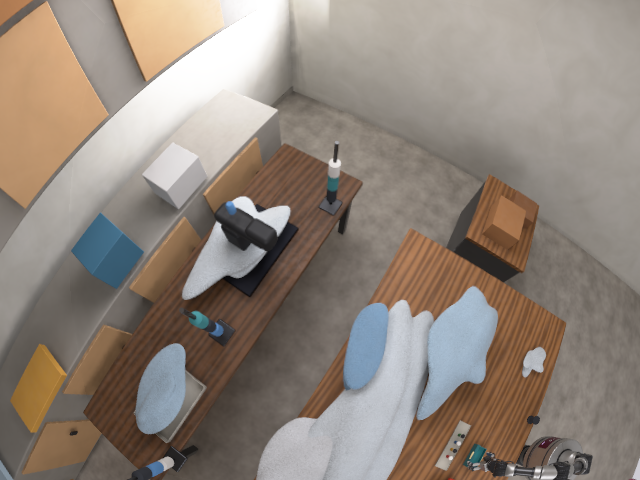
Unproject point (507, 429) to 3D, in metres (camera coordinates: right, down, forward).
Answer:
(1.203, 1.216, 1.555)

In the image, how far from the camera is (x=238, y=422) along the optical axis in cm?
224.6

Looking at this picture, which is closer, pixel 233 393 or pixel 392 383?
pixel 392 383

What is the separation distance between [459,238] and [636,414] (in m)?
3.442

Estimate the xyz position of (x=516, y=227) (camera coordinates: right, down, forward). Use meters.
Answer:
(1.458, -0.093, 2.068)

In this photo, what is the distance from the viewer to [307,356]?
2.498 m

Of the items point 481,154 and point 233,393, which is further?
point 481,154

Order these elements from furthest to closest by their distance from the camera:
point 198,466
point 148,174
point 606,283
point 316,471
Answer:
point 606,283 → point 198,466 → point 148,174 → point 316,471

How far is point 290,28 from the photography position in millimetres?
2946

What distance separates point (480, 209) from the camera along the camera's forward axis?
2.330 metres

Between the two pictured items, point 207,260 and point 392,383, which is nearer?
point 392,383

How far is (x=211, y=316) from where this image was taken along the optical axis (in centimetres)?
184.7

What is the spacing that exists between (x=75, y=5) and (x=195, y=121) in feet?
5.240

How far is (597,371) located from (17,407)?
518.9cm

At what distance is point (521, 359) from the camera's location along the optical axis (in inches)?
68.80

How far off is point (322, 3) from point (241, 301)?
9.069 feet

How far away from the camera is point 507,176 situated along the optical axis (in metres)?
2.986

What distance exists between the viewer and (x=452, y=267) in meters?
2.016

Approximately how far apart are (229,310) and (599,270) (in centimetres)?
409.0

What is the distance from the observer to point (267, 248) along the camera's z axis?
165.4cm

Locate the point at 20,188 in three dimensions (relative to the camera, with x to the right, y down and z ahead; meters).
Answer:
(-1.207, -0.208, 0.877)

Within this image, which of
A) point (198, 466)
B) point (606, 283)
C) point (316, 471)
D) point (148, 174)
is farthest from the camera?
point (606, 283)

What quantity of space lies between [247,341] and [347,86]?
9.330ft
